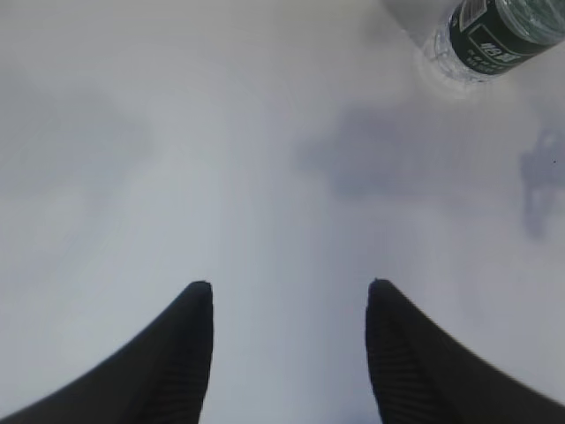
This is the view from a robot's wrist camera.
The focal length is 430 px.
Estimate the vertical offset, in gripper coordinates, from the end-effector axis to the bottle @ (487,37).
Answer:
up by 0.068 meters
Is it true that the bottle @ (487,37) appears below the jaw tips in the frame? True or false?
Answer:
false
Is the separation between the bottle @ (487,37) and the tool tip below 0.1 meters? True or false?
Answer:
false
